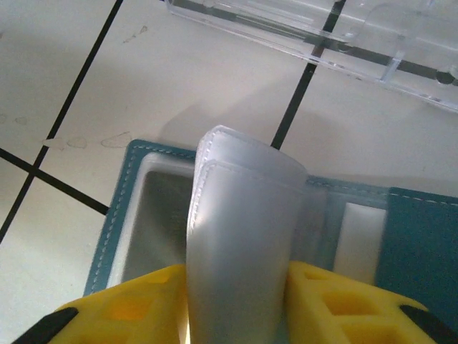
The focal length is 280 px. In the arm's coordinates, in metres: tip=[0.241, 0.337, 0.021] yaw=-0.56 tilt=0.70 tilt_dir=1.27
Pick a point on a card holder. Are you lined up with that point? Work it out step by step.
Card holder: at (421, 244)
Going straight down, the gripper lands at: (235, 279)
Offset right in the picture ≈ 0.062 m
Offset up in the picture ≈ 0.010 m
Picture right, in the arm's axes = (cos(yaw), sin(yaw)) = (cos(-0.56), sin(-0.56)) = (0.847, -0.531)
Picture up, in the arm's axes = (-sin(yaw), cos(yaw)) = (0.531, 0.847)
Move = offset right * picture right + offset up * picture up = 0.062 * (0.847, -0.531) + 0.010 * (0.531, 0.847) = (0.058, -0.024) m
New position = tip + move = (0.241, 0.337) + (0.058, -0.024) = (0.299, 0.313) m
Length of the move = sqrt(0.058^2 + (-0.024)^2) = 0.063 m
Lined up (within 0.02 m)? 0.063 >= 0.02, so no
